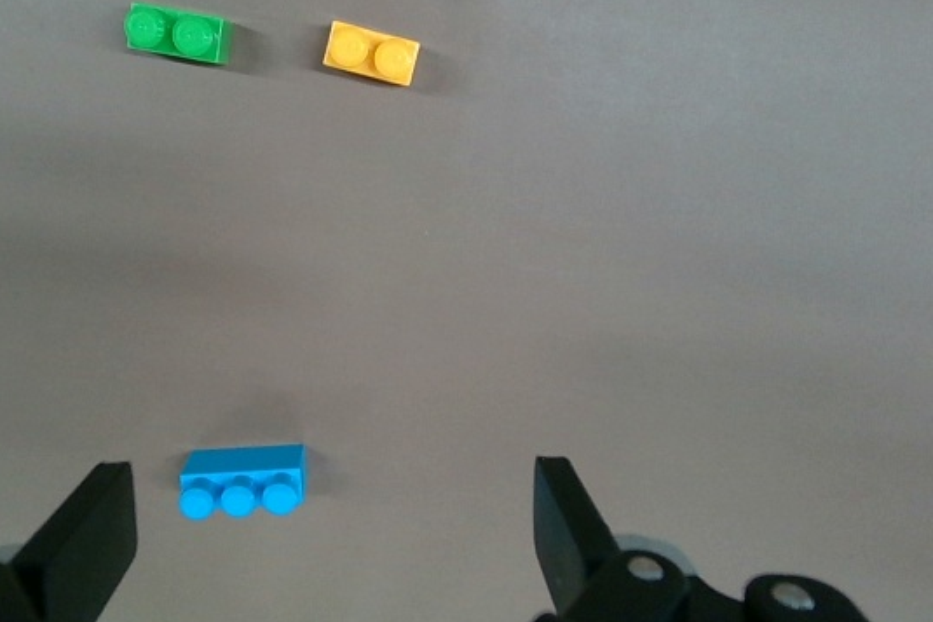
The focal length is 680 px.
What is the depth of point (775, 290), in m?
0.546
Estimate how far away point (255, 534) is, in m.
0.574
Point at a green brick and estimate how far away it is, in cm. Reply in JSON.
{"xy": [159, 30], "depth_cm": 44.2}
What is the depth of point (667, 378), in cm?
55.8
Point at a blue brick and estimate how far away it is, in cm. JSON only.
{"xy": [238, 480], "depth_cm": 52.1}
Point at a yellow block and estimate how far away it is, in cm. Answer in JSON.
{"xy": [358, 51], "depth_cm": 45.4}
